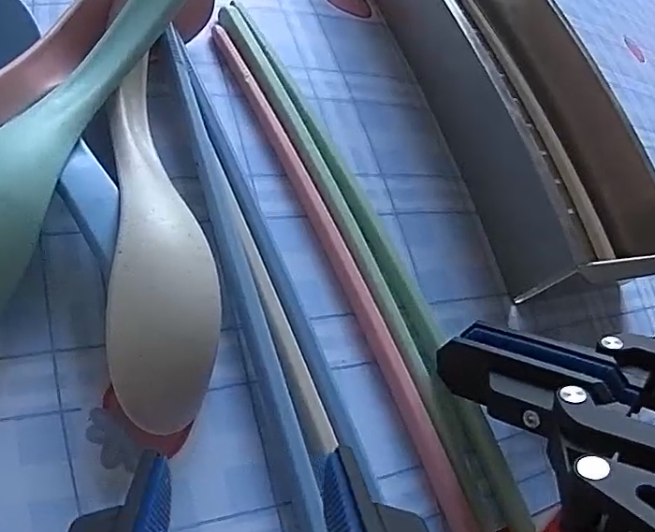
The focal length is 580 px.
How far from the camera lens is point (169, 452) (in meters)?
0.14

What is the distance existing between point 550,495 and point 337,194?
0.426ft

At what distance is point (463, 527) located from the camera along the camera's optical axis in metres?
0.16

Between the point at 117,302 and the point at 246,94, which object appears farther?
the point at 246,94

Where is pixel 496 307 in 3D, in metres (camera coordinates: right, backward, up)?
(0.063, -0.208, -0.014)

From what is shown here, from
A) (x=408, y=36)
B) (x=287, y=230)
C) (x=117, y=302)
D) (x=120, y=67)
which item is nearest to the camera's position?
(x=117, y=302)

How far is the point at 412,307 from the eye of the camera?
0.18 m

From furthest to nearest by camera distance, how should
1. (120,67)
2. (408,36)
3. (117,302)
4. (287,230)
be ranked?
(408,36), (287,230), (120,67), (117,302)

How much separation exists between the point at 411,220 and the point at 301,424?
0.09 m

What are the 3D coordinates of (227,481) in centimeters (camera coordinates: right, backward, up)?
(-2.5, -14.1, -5.6)

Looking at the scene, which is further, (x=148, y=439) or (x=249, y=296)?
(x=249, y=296)

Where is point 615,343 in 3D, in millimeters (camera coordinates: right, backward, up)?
(87, -156, -21)

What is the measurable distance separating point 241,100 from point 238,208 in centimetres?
4.8

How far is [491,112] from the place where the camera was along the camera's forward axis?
0.20 metres

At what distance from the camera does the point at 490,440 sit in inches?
6.84

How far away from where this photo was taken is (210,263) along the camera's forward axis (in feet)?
0.48

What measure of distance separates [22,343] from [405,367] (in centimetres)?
11.1

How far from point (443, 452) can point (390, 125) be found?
0.13 meters

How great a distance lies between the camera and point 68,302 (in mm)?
143

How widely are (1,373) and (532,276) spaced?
17.3 cm

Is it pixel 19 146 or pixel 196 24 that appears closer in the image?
pixel 19 146

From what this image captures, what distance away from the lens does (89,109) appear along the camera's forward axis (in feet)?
0.48

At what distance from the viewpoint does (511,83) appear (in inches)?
11.12
